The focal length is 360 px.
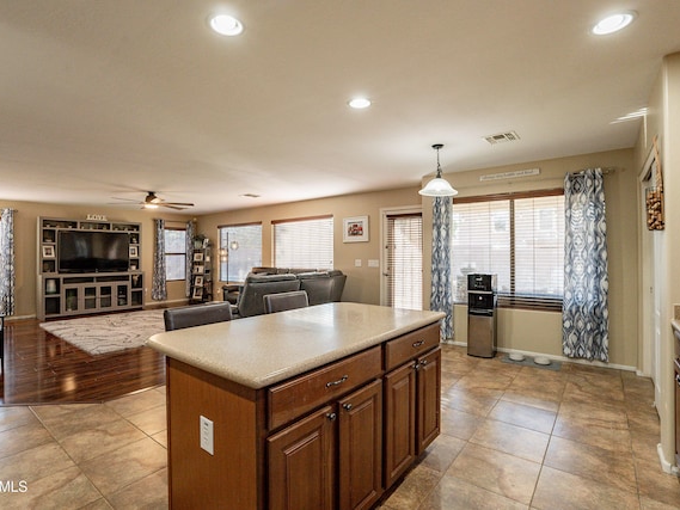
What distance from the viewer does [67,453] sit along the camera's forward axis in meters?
2.29

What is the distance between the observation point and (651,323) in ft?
12.0

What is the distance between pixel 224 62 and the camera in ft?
7.11

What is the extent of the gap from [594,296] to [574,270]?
0.35 meters

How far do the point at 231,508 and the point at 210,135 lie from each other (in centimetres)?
315

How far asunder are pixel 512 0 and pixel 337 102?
1366 millimetres

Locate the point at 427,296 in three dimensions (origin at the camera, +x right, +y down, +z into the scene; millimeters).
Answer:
(1305, 631, 5438)

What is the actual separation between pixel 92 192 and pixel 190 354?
250 inches

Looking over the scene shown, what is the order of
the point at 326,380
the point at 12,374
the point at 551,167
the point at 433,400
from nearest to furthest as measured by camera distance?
1. the point at 326,380
2. the point at 433,400
3. the point at 12,374
4. the point at 551,167

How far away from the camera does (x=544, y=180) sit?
4.59 m

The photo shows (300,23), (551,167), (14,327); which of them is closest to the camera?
(300,23)

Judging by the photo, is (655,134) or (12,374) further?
(12,374)

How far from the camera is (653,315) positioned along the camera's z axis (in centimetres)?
356

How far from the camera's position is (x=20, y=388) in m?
3.34

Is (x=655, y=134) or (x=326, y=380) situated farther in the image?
(x=655, y=134)

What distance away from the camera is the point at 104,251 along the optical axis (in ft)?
26.5

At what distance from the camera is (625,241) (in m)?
4.15

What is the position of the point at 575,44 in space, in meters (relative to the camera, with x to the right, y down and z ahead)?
(1.34, -1.20, 2.10)

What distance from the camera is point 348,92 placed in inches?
104

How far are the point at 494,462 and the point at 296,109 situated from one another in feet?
9.60

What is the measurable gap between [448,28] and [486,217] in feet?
11.5

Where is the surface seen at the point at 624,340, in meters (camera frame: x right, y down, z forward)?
(3.22, 0.98, 4.20)

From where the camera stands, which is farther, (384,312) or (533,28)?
(384,312)
